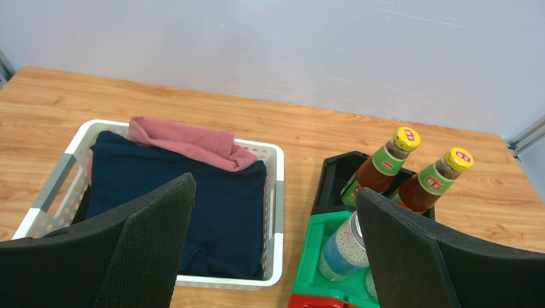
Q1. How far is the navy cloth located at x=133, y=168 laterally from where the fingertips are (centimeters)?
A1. Roughly 20.4 cm to the left for the navy cloth located at x=133, y=168.

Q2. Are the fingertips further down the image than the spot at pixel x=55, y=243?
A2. No.

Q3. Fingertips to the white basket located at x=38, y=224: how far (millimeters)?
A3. 327 mm.

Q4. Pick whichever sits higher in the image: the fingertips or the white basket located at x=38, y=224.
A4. The fingertips are higher in the image.

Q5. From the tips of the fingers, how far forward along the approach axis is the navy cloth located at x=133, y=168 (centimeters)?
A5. 15.0 cm along the approach axis.

